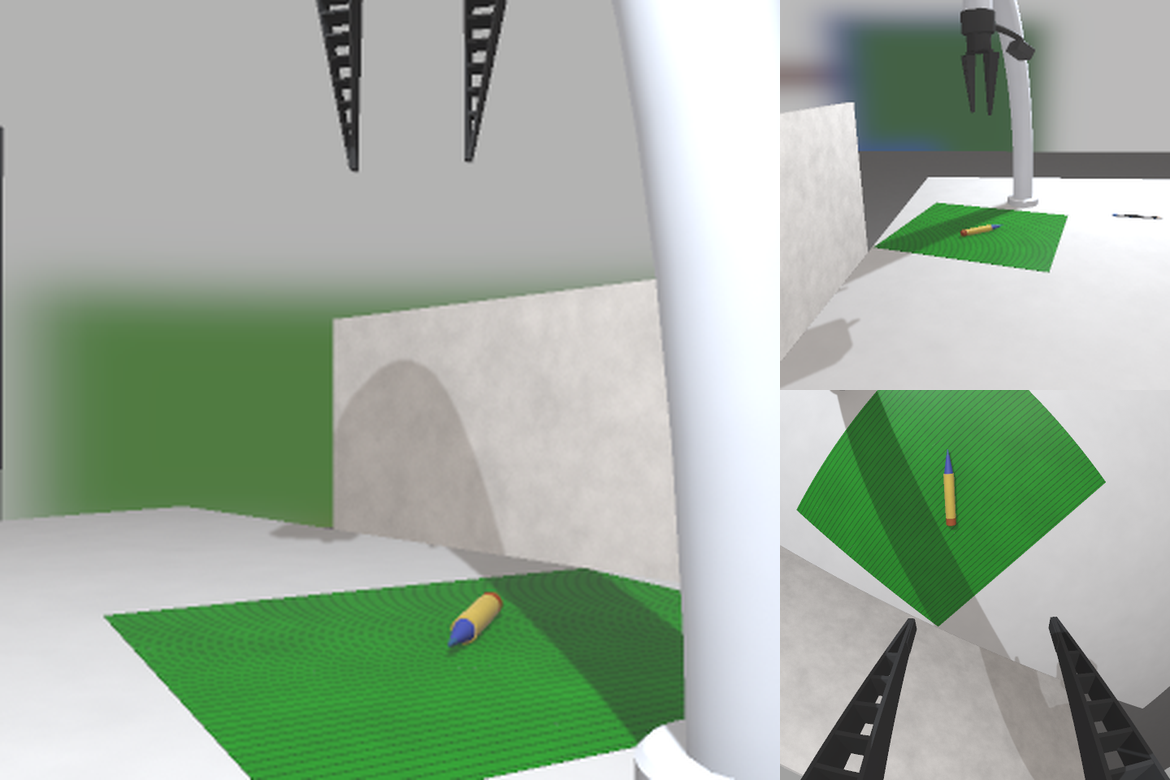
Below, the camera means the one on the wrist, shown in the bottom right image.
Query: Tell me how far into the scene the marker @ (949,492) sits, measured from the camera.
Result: 36.9 cm
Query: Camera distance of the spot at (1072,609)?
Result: 48.5 cm
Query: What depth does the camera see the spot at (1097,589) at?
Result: 46.2 cm
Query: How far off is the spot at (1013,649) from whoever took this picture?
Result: 53.4 cm
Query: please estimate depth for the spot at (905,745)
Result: 53.2 cm
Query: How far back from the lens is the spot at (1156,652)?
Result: 55.0 cm
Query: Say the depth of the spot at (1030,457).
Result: 35.5 cm
